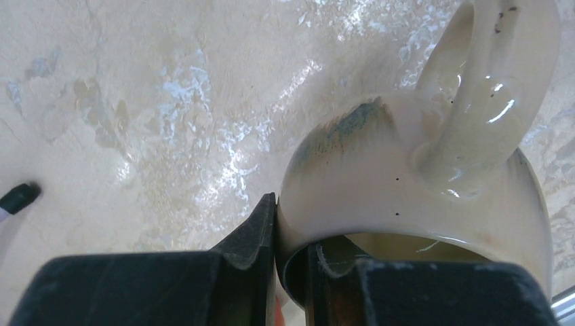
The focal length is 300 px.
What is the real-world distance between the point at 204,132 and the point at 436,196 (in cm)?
19.7

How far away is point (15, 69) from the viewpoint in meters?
0.238

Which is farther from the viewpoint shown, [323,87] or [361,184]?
[323,87]

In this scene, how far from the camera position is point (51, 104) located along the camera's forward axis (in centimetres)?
24.5

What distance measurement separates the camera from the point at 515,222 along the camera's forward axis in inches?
3.24

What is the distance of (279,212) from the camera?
0.364 ft

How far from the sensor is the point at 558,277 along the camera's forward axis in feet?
0.797

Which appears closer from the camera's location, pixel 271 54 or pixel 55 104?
pixel 271 54

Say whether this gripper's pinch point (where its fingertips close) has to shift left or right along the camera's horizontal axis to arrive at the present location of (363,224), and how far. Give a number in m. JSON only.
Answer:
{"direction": "right", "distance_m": 0.021}

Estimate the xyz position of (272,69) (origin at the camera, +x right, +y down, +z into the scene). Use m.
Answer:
(-0.015, -0.071, 0.213)

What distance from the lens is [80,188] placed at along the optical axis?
0.271 metres

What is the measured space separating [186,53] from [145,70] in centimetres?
3.7

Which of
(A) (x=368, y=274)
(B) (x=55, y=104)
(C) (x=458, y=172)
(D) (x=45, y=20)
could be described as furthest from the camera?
(B) (x=55, y=104)

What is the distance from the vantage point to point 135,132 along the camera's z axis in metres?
0.244

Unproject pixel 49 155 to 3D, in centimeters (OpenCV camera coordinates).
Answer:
(-22.0, -1.0, 26.3)

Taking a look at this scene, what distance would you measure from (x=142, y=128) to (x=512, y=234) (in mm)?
251

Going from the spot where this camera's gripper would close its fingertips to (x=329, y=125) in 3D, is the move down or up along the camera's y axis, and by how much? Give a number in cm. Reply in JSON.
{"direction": "up", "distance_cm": 4.1}

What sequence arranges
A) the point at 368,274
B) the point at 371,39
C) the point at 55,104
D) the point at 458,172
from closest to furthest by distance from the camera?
1. the point at 368,274
2. the point at 458,172
3. the point at 371,39
4. the point at 55,104

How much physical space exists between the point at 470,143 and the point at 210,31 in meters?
0.198

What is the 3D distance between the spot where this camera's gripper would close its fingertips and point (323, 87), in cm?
10.9

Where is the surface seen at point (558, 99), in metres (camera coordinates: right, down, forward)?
(0.180, -0.046, 0.198)

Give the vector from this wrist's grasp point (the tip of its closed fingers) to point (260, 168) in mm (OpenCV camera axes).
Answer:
(-25, -25, 93)

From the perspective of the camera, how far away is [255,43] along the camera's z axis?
209 mm

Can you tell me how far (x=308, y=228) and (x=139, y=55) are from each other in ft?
0.679

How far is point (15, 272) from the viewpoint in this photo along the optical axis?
0.319m

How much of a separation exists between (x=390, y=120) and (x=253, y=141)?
15.6cm
